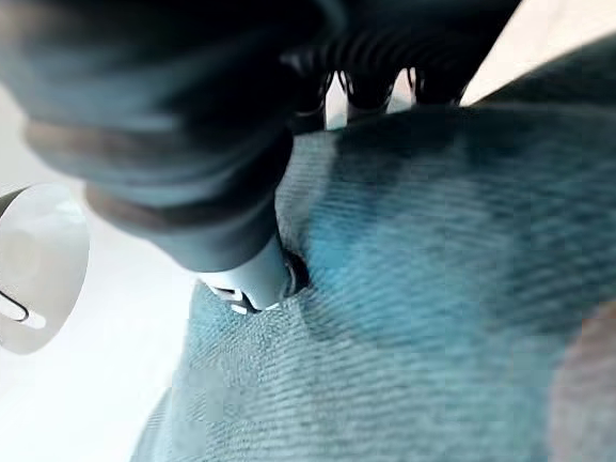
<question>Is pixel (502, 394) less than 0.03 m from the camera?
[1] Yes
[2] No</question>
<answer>2</answer>
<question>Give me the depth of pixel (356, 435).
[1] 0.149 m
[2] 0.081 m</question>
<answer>2</answer>
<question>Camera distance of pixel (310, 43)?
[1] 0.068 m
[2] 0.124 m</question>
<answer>1</answer>
